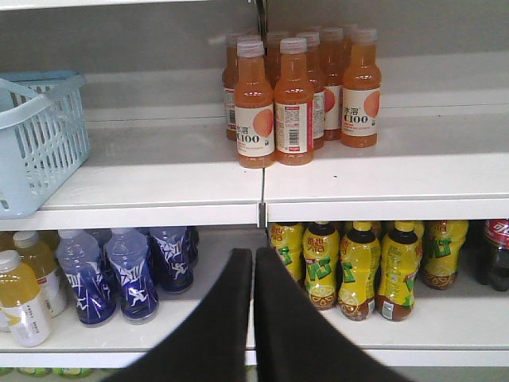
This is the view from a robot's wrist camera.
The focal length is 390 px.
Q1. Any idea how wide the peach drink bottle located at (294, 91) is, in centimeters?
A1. 5.8

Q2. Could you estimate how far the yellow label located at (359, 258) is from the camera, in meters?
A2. 0.670

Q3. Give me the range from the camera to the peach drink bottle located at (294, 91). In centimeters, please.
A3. 60.5

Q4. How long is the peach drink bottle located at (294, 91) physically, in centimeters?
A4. 19.8

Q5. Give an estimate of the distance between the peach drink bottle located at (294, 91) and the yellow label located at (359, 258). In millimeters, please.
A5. 300

